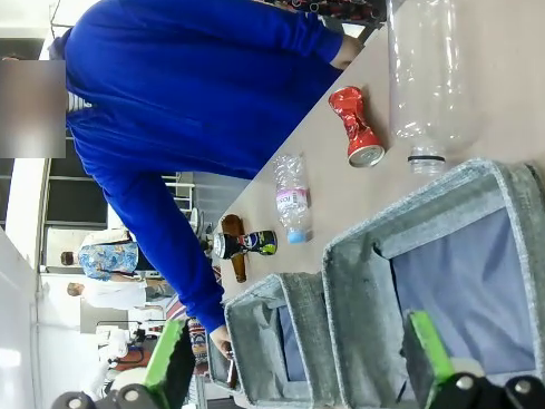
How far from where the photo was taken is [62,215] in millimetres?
5577

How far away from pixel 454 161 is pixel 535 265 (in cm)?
19.8

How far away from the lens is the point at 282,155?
863mm

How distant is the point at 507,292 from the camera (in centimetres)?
33.7

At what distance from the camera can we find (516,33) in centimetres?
33.1

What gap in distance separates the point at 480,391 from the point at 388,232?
1.295ft

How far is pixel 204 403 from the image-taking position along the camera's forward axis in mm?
2192

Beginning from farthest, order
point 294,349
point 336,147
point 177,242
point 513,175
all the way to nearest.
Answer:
point 177,242
point 294,349
point 336,147
point 513,175

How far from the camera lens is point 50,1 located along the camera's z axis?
3.986 metres

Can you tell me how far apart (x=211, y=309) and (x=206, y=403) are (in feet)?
5.400

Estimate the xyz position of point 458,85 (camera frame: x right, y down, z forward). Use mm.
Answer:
(211, -137, 410)

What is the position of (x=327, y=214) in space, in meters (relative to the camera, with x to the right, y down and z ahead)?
(0.093, 0.017, 0.681)

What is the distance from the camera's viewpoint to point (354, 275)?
52.2 cm

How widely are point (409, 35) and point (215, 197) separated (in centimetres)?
464.4

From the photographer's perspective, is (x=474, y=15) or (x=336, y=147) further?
(x=336, y=147)

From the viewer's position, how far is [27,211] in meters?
5.149

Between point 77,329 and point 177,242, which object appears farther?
point 77,329
